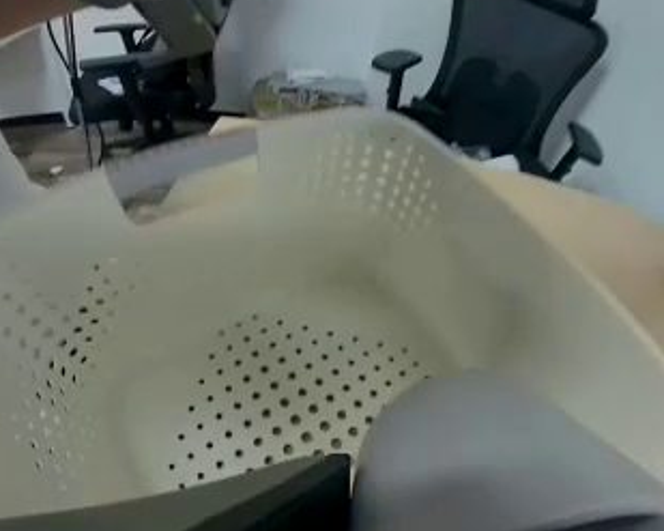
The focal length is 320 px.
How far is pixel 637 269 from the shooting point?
372 mm

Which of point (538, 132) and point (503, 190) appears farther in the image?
point (538, 132)

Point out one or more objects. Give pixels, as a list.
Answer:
- basket [209, 297]
- cup [499, 480]

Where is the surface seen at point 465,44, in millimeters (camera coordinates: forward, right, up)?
(886, 400, 710)

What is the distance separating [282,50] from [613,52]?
1.300 m

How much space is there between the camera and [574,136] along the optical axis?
2.159ft

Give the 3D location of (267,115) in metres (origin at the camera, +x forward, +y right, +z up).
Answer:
(1.380, -0.287, 0.661)

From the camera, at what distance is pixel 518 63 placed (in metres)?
0.830

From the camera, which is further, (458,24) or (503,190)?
(458,24)

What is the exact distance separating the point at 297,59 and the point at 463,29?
797 mm

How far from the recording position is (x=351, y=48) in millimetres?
1313

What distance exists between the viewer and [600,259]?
0.370 metres

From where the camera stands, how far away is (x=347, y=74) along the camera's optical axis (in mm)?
1394

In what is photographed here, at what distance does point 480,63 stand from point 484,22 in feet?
0.423

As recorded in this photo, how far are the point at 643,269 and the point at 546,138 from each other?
30.26 inches

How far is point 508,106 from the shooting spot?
2.902ft

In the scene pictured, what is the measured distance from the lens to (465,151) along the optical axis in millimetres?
919
